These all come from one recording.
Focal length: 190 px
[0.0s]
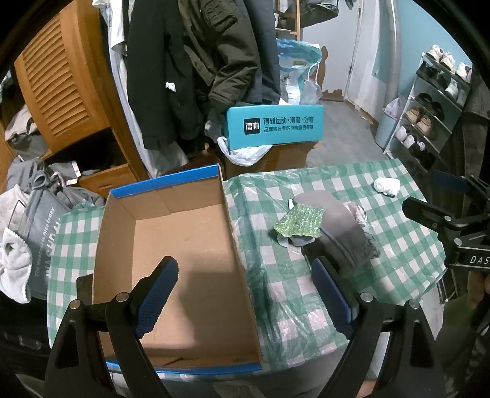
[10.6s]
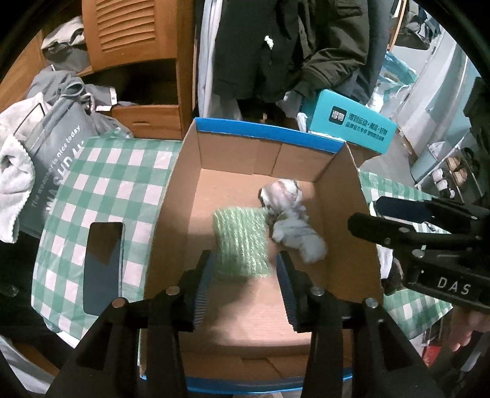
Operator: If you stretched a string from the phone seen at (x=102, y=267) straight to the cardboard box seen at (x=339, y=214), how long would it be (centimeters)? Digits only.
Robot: 37.1
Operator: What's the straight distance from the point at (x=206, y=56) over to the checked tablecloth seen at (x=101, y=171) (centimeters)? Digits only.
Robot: 44.8
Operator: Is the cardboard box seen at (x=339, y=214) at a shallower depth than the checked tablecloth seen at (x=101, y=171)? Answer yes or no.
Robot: yes
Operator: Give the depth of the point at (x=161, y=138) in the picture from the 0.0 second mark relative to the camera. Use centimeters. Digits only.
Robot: 53.8
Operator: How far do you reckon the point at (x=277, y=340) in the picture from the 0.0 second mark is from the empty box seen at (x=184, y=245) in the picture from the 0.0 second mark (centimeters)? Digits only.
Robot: 24.5
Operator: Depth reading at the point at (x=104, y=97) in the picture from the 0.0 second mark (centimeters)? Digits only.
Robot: 45.8
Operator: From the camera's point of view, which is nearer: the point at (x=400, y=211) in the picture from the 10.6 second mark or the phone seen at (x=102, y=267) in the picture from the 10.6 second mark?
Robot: point at (x=400, y=211) in the picture from the 10.6 second mark
